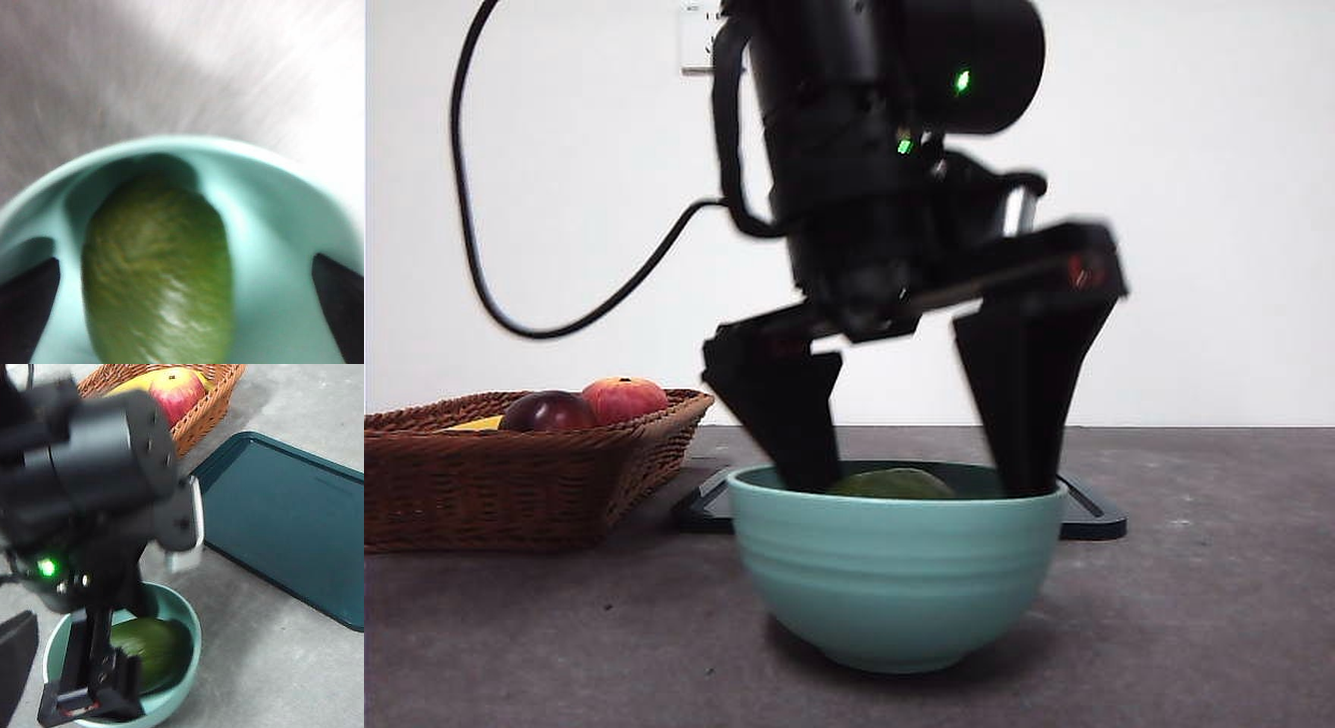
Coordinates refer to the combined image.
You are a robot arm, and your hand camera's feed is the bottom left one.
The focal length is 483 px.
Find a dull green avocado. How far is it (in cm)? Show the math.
Pixel: (150, 649)
Opposite edges: (139, 617), (173, 679)
Apparent size = sqrt((173 - 139)^2 + (679 - 617)^2) = 71 px
True size ≈ 5.3 cm
Depth = focal length * true size / apparent size = 483 * 5.3 / 71 = 36.1 cm
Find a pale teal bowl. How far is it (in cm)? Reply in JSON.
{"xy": [190, 658], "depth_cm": 38.0}
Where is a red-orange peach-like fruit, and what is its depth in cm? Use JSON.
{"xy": [175, 393], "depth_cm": 56.9}
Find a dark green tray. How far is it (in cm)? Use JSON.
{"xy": [324, 526], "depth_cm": 47.6}
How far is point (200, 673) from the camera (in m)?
0.400
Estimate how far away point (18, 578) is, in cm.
28.6
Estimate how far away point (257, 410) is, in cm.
63.2
